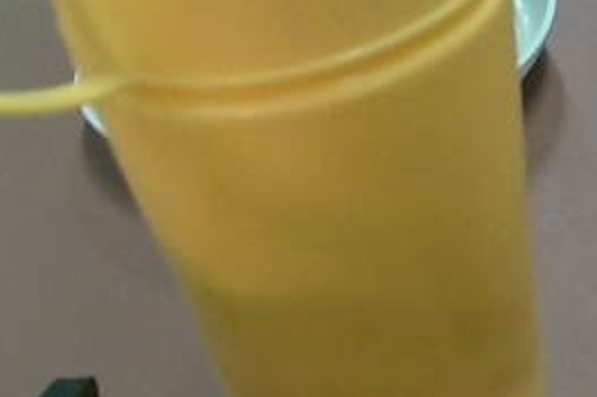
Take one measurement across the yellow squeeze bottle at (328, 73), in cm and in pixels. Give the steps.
True span ≈ 5.6 cm
Edges: (115, 154), (509, 6)
Span in pixels = √((509 − 115)² + (154 − 6)²) = 421 px
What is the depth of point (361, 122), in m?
0.101
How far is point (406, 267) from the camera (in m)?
0.117
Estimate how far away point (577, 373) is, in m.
0.231
